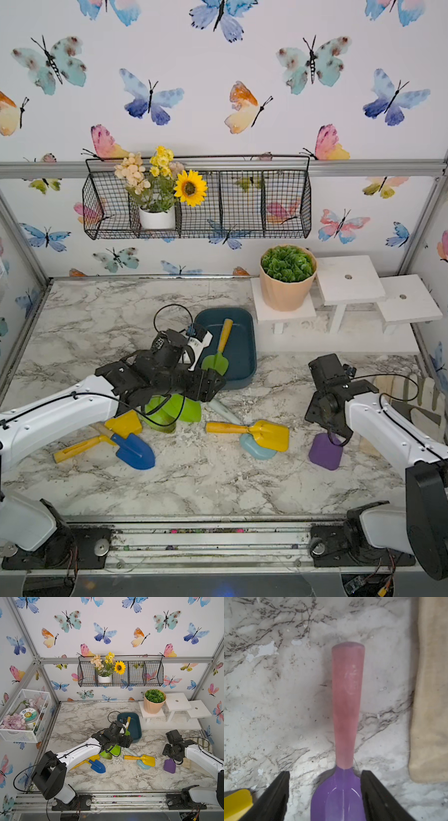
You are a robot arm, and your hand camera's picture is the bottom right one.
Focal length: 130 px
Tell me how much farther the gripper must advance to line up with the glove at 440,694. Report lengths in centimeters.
5.4 cm.

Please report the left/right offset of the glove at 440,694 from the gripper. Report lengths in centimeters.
Estimate: 11.6 cm to the right.

